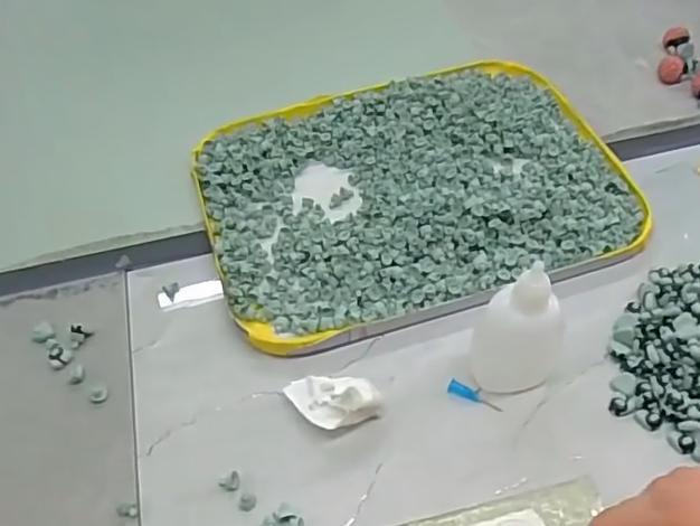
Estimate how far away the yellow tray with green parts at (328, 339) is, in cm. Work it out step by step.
Edge pixels: (212, 259), (606, 143)
True size ≈ 27.5 cm
Size in the image = √((606 − 212)² + (259 − 143)²) = 411 px
Focal length ≈ 640 px
Depth = focal length × true size / size in the image = 640 × 27.5 / 411 = 42.8 cm
